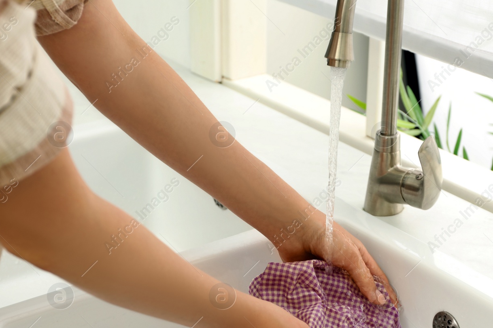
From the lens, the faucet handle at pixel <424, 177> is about 116.9cm away.
